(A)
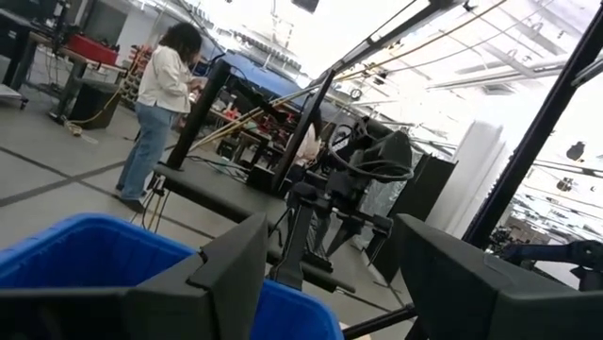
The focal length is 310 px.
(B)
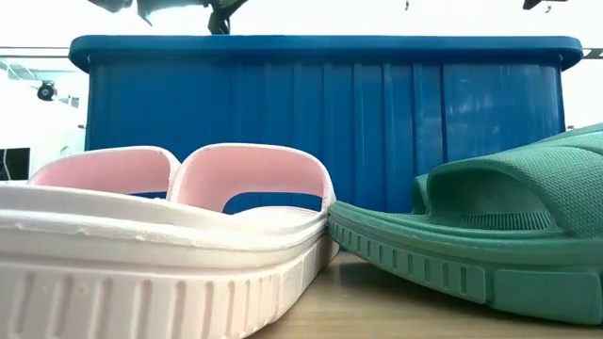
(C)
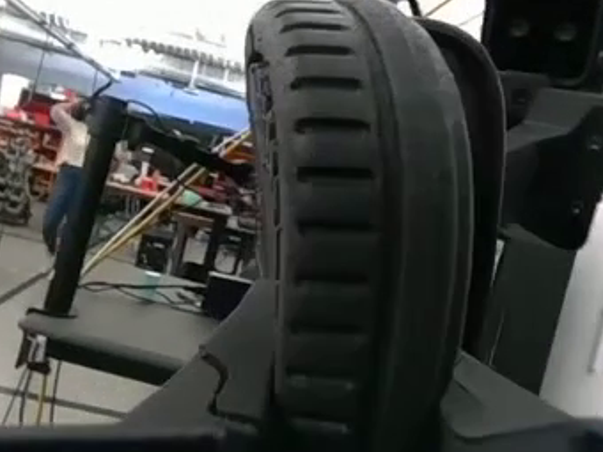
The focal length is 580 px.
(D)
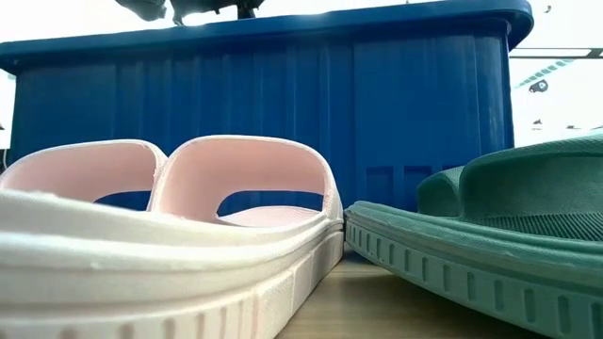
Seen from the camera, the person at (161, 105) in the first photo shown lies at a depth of 2.37 m.
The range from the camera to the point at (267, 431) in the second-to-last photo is 0.06 m.
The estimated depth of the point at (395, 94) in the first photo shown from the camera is 4.84 m.
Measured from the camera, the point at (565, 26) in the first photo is 2.42 m away.
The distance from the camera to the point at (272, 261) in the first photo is 0.95 m.
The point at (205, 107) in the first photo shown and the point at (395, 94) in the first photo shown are 4.34 m apart.
